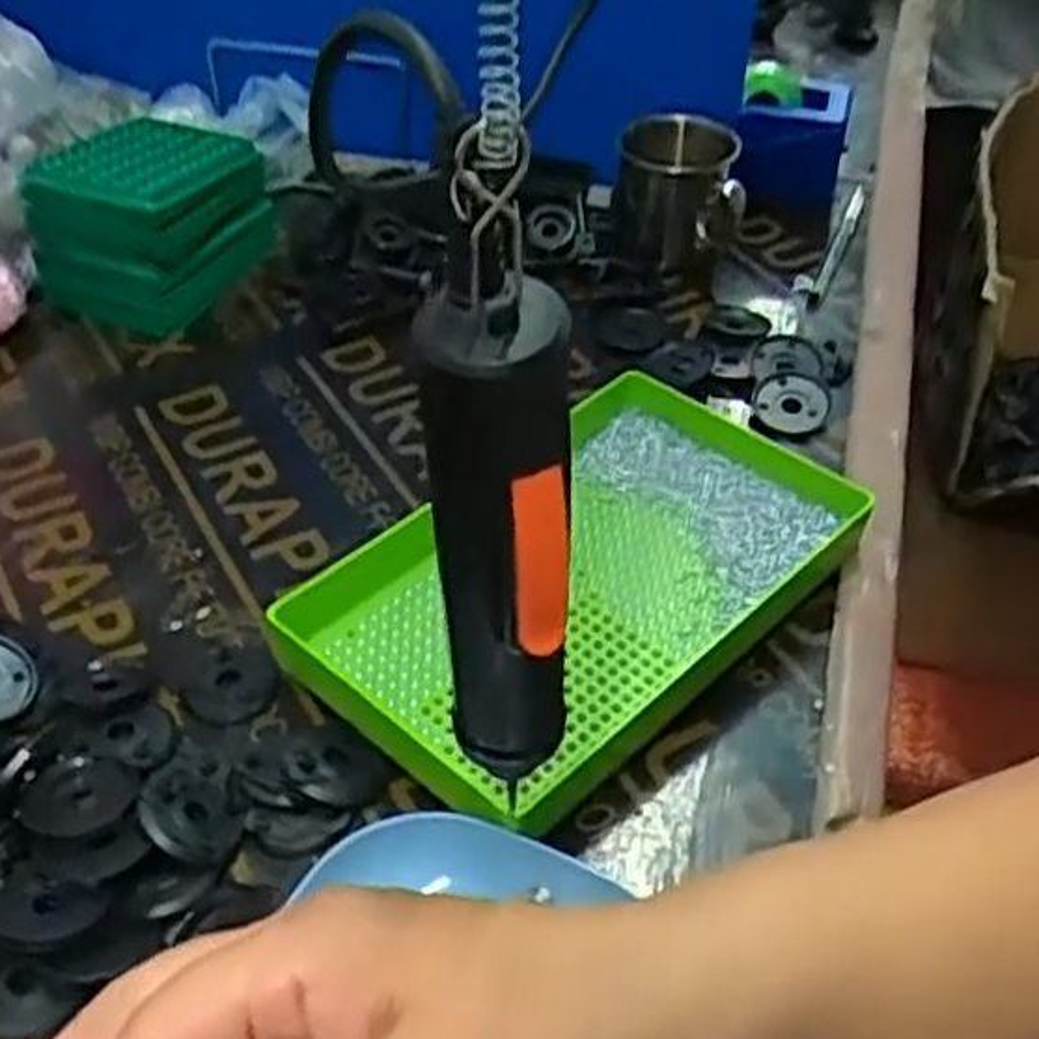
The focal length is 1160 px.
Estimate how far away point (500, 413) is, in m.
0.264
